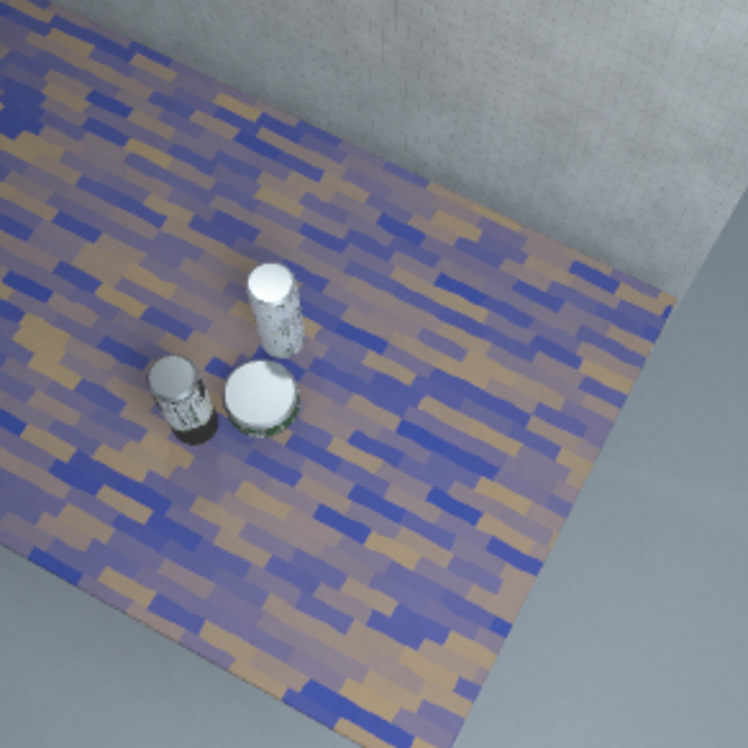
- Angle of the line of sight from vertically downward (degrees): 25
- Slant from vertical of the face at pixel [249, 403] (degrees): 90
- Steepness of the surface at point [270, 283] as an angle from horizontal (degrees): 0
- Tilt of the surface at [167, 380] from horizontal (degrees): 1
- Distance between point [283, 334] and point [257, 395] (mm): 74
